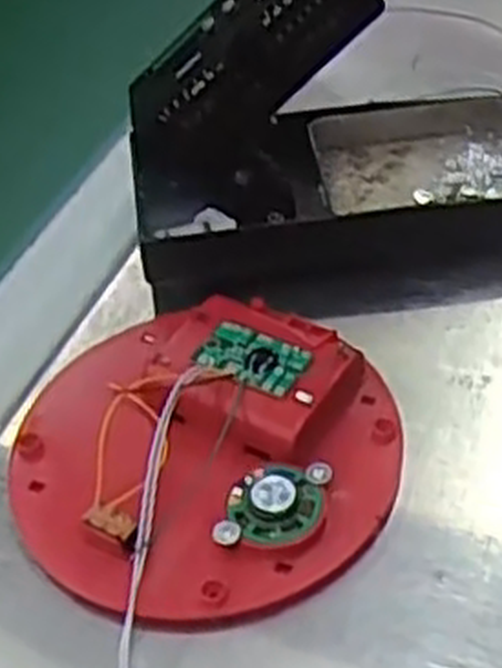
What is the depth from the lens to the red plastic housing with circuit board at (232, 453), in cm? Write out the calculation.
Opposite edges: (8, 463), (401, 461)
Actual span across the view: about 12.5 cm
Span in the image = sqrt((401 - 8)^2 + (463 - 461)^2) = 393 px
Focal length: about 1090 px
Distance = focal length * actual span / span in the image = 1090 * 12.5 / 393 = 34.7 cm
